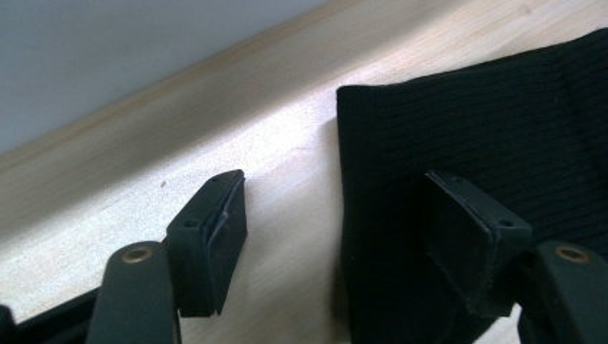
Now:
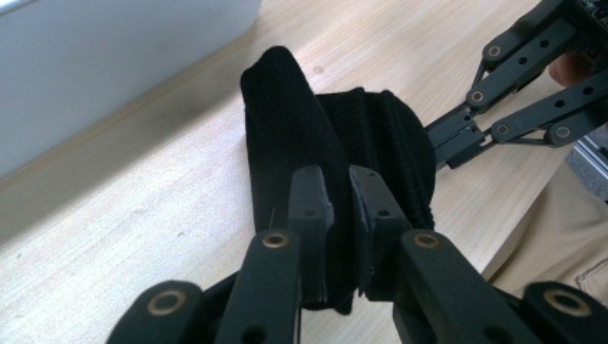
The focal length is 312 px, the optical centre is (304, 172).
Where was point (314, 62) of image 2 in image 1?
[518, 0]
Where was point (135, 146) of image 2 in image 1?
[301, 72]
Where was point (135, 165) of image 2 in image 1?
[300, 94]
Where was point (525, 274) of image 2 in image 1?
out of view
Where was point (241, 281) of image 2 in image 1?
on the gripper
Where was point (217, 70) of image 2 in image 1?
out of view
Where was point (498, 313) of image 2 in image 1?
on the gripper
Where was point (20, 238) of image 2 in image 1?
[167, 162]
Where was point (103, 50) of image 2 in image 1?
out of view
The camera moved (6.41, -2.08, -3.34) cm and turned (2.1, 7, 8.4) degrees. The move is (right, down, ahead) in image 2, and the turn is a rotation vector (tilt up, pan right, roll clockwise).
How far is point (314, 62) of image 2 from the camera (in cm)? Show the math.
In image 1: (518, 0)
Lens distortion: small
With the camera's turn undone = (518, 0) rotated by (-2.1, -7, -8.4) degrees = (439, 1)
Disparity in x = 439 - 314 = 125 px
Pixels from centre = 439 - 304 = 135 px
Depth = (focal length * move right - pixels from centre * move ahead) / disparity = (312 * 6.41 - 135 * (-3.34)) / 125 = (1999.92 - (-450.9)) / 125 = 2450.82 / 125 = 19.6 cm
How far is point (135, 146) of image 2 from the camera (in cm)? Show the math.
In image 1: (301, 72)
Lens distortion: small
With the camera's turn undone = (301, 72) rotated by (-2.1, -7, -8.4) degrees = (249, 88)
Disparity in x = 249 - 135 = 114 px
Pixels from centre = 249 - 304 = -55 px
Depth = (focal length * move right - pixels from centre * move ahead) / disparity = (312 * 6.41 - (-55) * (-3.34)) / 114 = (1999.92 - 183.7) / 114 = 1816.22 / 114 = 15.9 cm
